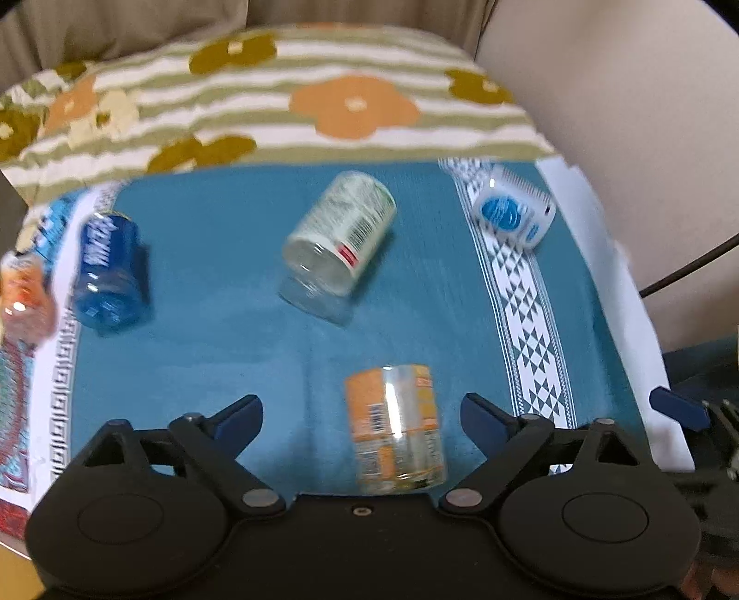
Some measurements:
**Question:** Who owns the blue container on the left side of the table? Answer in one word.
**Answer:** Unknown

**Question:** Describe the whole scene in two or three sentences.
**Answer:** A black gripper reaches over a surface covered in blue cloth with patterned white bands near its sides. Several small containers in orange, blue and white are spread out across it. Behind them is a striped fabric with large flowers, and a pale wall is on the right.

**Question:** From the camera's point of view, how much farther is the surface at (x=102, y=145) than the blue logo @ (x=511, y=213)?
**Answer:** 0.277 metres

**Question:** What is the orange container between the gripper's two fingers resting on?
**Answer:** It is resting on the blue cloth.

**Question:** Let me know the depth of the surface at (x=354, y=521).
**Answer:** 0.056 metres

**Question:** The blue cup @ (x=109, y=273) is how far from the camera?
**Answer:** 0.209 metres

